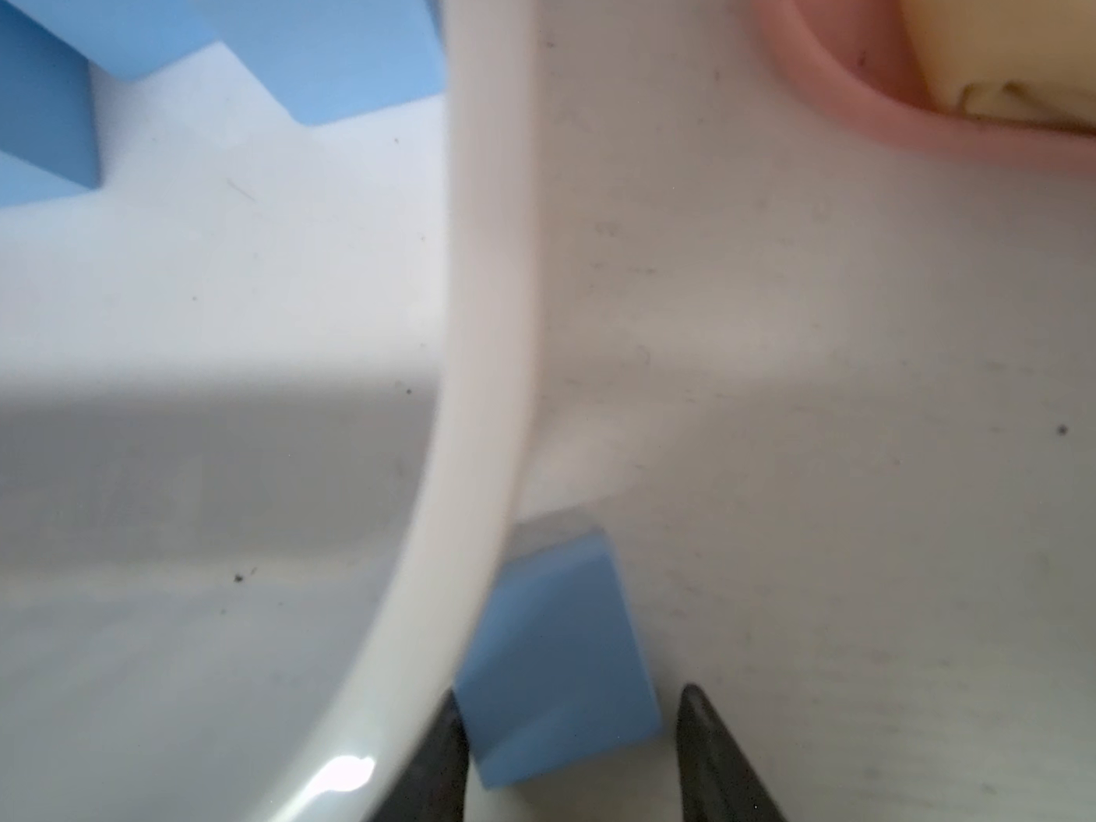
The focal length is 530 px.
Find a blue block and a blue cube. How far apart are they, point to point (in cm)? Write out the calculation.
Blue block: pixel (526, 734), depth ≈ 8.8 cm
Blue cube: pixel (323, 22), depth ≈ 7.8 cm
Difference across the image ≈ 10.8 cm
Depth difference = 8.8 - 7.8 = 1.0 cm
Total distance = sqrt(difference across the image^2 + depth difference^2) = sqrt(10.8^2 + 1.0^2) = 10.8 cm
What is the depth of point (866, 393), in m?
0.10
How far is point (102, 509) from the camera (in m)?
0.10
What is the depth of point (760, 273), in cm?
9.7
